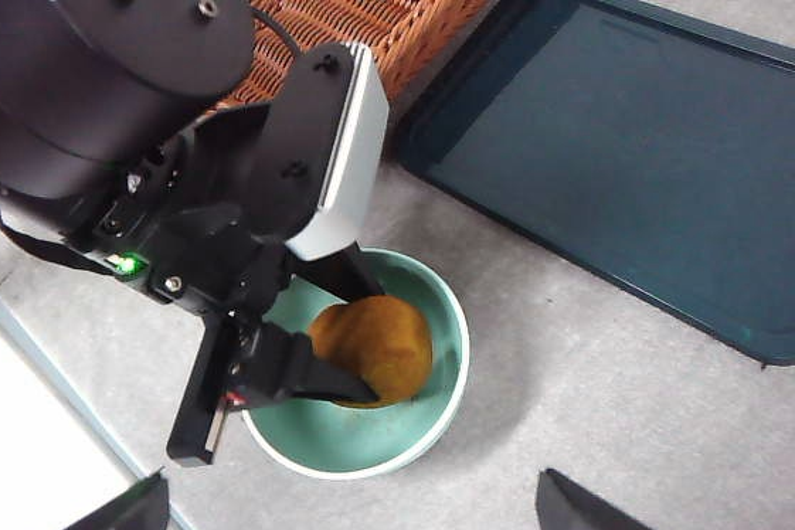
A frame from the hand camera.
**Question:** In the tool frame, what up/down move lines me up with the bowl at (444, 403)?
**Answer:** Down by 6.7 centimeters.

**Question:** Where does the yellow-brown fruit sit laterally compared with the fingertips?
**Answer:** Right by 0.9 centimeters.

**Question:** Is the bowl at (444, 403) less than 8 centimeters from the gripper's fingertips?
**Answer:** Nope.

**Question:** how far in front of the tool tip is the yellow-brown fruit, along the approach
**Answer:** Around 16.4 centimeters.

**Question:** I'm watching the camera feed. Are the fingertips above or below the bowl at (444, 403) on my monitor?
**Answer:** Below.

